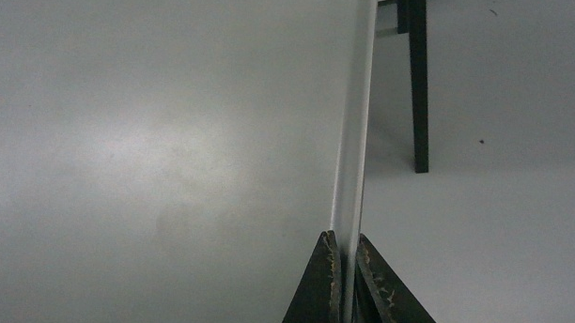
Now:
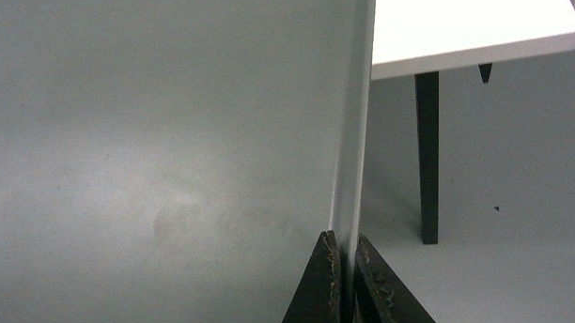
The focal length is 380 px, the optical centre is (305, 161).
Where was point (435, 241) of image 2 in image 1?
[426, 170]
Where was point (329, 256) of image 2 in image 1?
on the gripper
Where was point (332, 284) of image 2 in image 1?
on the gripper
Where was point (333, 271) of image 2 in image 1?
on the gripper
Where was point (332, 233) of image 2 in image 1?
on the gripper
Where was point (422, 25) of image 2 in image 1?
out of view
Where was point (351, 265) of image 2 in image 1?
on the gripper
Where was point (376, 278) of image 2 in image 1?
on the gripper
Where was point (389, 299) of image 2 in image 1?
on the gripper
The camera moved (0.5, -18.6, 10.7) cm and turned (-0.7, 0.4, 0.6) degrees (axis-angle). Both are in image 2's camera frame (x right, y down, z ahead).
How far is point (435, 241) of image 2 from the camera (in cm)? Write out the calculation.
In image 1: (426, 170)
Lens distortion: small
With the camera's turn undone = (426, 170) rotated by (0.7, -0.4, -0.6) degrees = (423, 164)
Disparity in y = 164 − 241 = -77 px
Pixels from centre = 164 − 161 = 3 px
Depth = (focal length × move down − pixels from centre × move ahead) / disparity = (380 × (-18.6) − 3 × 10.7) / (-77) = (-7068 − 32.1) / (-77) = -7100.1 / (-77) = 92.2 cm
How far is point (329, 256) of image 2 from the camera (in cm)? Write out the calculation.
In image 1: it moves with the camera, so can't triangulate
Depth ≈ 8.6 cm
